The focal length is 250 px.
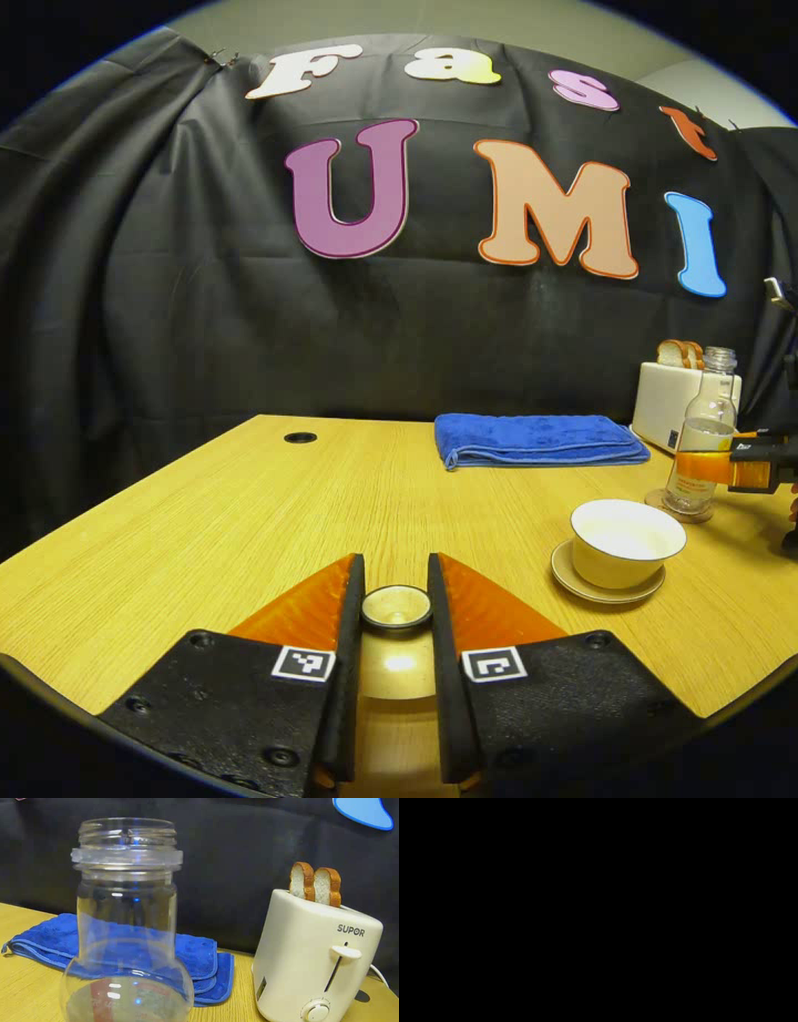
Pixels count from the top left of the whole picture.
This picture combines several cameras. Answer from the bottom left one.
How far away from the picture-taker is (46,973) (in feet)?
0.848

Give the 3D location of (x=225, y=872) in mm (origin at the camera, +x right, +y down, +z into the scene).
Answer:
(48, -75, 419)

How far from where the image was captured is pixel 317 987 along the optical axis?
8.49 inches

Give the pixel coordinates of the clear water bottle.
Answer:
[128,977]

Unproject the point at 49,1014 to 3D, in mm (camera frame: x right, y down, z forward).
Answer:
(-147, 124, 186)

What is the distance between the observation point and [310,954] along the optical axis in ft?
0.712

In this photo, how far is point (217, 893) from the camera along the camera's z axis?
0.431 metres

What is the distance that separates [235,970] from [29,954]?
1.093 feet

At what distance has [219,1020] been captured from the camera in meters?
0.244

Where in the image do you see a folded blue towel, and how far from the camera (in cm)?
(50,941), 32.1 cm

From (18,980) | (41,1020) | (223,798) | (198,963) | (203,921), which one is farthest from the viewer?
(203,921)

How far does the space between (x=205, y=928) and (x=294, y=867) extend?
8.37 inches

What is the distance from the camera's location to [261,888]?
0.420 m

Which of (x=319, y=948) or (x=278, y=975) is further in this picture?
(x=278, y=975)

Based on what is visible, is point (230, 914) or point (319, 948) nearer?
point (319, 948)

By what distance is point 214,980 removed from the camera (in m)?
0.302

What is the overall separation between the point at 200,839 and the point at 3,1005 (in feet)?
1.344

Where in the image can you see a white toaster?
[316,962]

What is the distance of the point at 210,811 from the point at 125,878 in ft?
1.231

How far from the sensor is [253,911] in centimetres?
43.4
